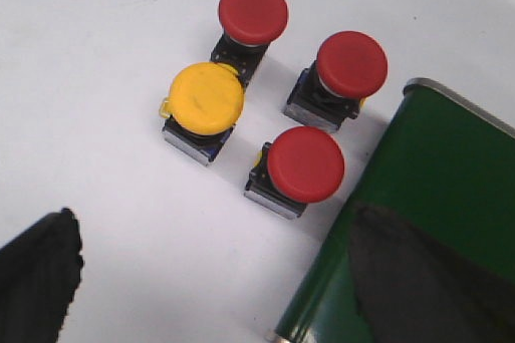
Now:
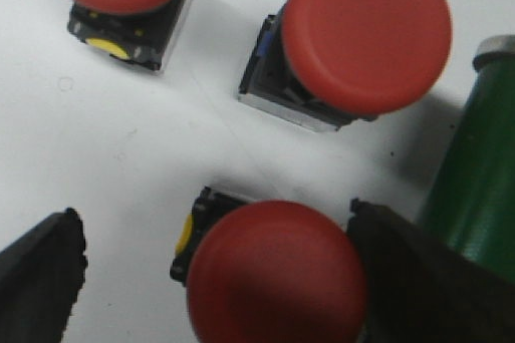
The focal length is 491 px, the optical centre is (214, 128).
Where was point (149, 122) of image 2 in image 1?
hidden
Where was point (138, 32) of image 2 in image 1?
[244, 63]
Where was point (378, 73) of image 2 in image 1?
[356, 80]
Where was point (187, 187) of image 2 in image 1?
[251, 155]
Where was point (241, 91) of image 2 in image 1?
[288, 103]
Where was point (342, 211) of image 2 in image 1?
hidden
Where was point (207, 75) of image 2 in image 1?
[267, 98]
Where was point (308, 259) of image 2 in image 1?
[321, 149]
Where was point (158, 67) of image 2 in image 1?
[246, 85]
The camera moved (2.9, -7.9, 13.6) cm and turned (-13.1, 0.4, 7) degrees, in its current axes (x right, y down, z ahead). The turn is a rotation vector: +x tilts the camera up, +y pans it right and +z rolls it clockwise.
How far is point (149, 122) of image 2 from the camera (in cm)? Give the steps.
Same point in image 1: hidden, so can't triangulate
Estimated depth ~ 17.9 cm
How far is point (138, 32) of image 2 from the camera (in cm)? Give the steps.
Same point in image 1: (244, 63)
Lens distortion: small
Corrected for the turn = (244, 63) rotated by (13.1, -0.4, -7) degrees = (226, -60)
Parallax in y = -60 - 32 = -92 px
Pixels from centre = -60 - 128 = -188 px
Depth = (focal length * move down - pixels from centre * move ahead) / parallax = (491 * (-7.9) - (-188) * 13.6) / (-92) = (-3878.9 - (-2556.8)) / (-92) = -1322.1 / (-92) = 14.4 cm
